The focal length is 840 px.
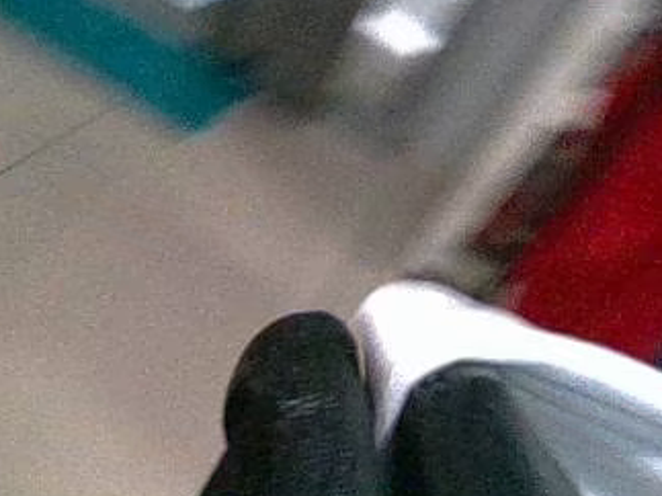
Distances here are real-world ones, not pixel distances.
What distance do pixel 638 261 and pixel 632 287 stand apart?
0.092 ft

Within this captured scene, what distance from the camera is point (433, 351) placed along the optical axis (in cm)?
8.5

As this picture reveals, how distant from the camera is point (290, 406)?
0.232 ft

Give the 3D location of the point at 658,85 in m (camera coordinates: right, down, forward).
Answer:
(0.323, -0.160, 0.852)

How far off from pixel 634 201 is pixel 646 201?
0.013 meters

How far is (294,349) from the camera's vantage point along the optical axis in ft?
0.263

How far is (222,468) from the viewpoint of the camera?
7.5cm

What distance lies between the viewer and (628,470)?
0.095 m

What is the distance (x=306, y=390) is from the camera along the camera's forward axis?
0.072 m

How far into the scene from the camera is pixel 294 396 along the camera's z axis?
72 mm

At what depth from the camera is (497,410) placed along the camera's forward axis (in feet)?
0.242

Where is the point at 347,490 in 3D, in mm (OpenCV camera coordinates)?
(1, 18, 62)

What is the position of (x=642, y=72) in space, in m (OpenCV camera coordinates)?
(0.311, -0.175, 0.865)

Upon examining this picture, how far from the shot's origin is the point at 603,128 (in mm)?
888

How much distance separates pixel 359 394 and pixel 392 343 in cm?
1.2
